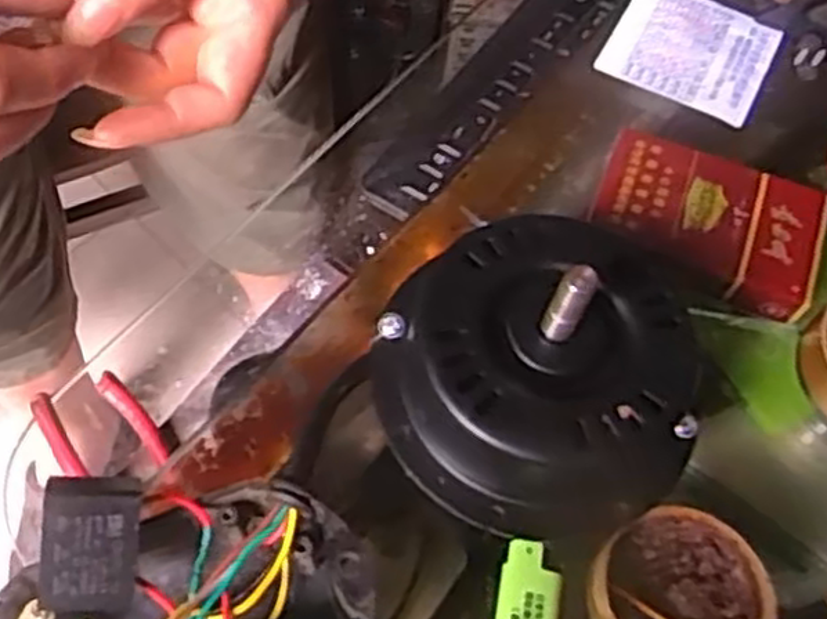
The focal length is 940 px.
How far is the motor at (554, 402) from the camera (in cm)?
29.6
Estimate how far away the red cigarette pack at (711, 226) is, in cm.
37.7
